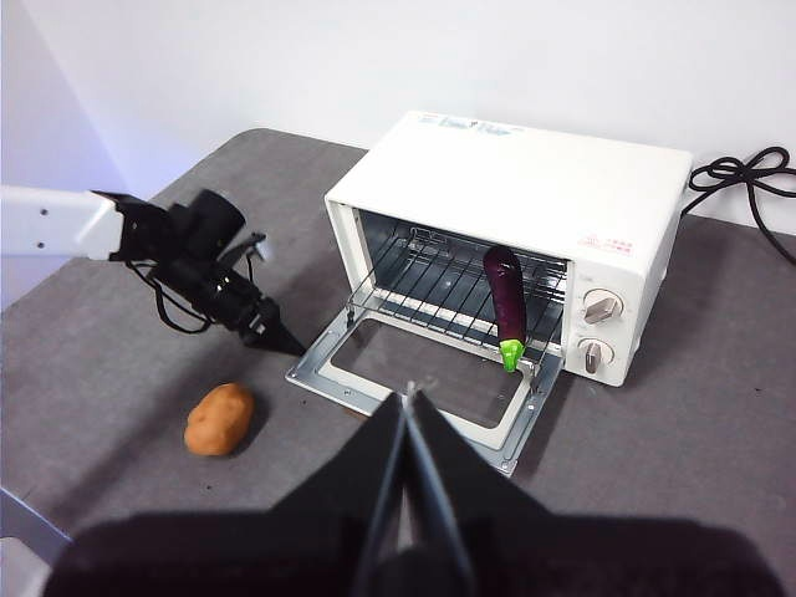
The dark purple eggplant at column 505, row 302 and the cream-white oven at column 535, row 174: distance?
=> 149 millimetres
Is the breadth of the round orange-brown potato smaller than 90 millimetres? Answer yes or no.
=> yes
